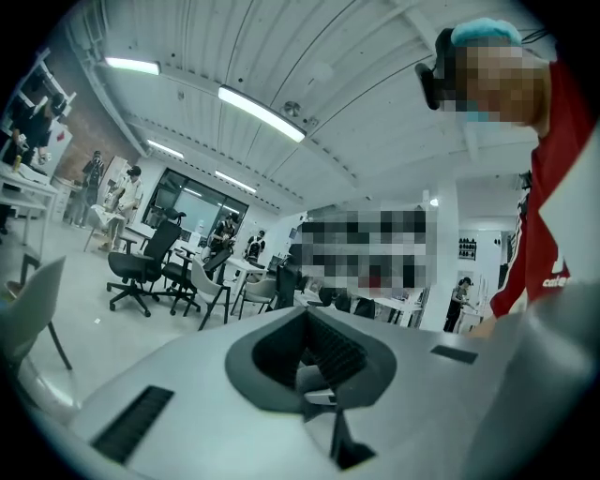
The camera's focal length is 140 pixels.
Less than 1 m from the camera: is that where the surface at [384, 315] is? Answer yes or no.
No.
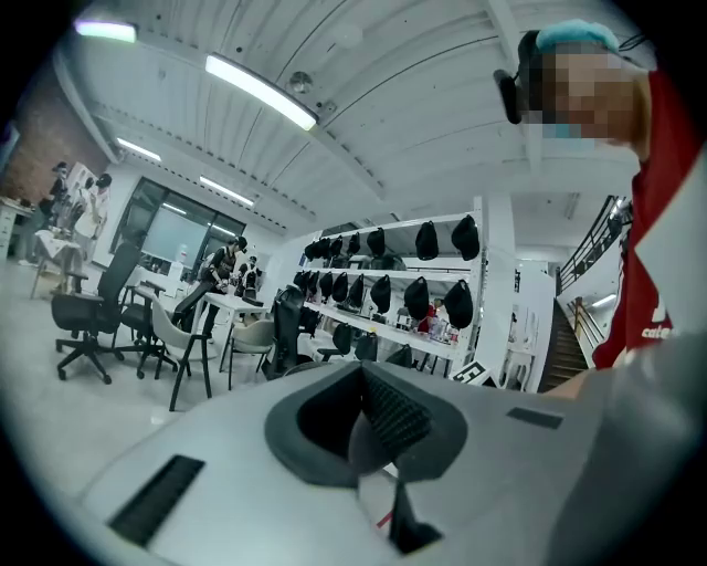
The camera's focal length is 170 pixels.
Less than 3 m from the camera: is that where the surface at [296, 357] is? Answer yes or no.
Yes.
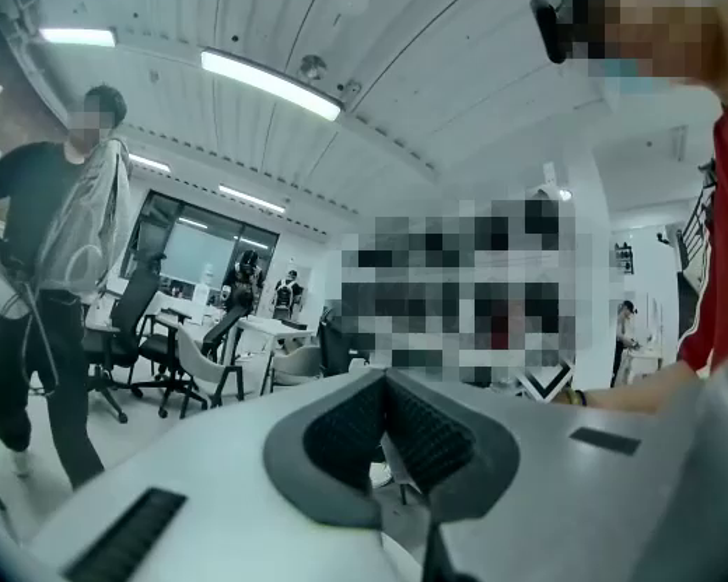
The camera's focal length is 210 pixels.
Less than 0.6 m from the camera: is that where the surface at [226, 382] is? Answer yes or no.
No.
